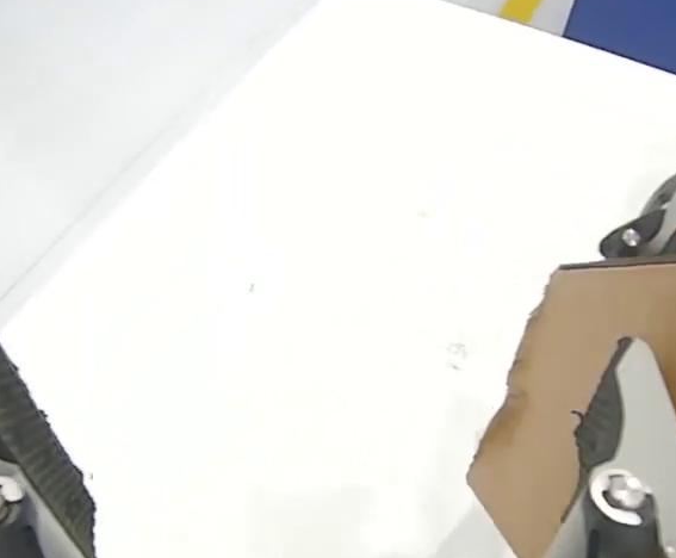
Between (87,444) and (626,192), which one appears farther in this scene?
(626,192)

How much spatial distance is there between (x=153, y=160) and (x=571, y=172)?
3.996 ft

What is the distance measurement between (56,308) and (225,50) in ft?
4.93

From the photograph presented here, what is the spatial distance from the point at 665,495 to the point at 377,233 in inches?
15.94

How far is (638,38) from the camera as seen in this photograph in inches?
53.30

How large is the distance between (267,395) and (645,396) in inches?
12.68

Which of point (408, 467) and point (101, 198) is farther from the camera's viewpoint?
point (101, 198)

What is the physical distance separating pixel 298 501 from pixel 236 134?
34.7 cm

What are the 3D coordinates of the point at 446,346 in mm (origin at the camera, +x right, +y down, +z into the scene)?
(81, 50, 424)

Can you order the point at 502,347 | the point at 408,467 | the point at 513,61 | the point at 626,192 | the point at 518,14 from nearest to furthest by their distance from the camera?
the point at 408,467 → the point at 502,347 → the point at 626,192 → the point at 513,61 → the point at 518,14

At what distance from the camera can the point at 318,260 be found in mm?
469

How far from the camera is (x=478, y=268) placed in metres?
0.46

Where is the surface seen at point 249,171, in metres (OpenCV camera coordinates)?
(-0.079, -0.097, 0.524)

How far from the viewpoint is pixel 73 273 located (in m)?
0.46

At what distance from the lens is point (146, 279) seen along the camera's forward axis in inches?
18.02

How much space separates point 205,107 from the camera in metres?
1.62

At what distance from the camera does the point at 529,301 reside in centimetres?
44.7

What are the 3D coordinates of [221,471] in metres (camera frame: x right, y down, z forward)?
(-0.078, 0.128, 0.371)

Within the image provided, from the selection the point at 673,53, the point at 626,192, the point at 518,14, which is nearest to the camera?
the point at 626,192

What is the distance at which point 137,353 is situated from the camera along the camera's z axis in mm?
420

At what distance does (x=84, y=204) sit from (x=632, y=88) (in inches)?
49.02

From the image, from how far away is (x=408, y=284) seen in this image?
0.46 meters

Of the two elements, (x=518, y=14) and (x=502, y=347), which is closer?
(x=502, y=347)
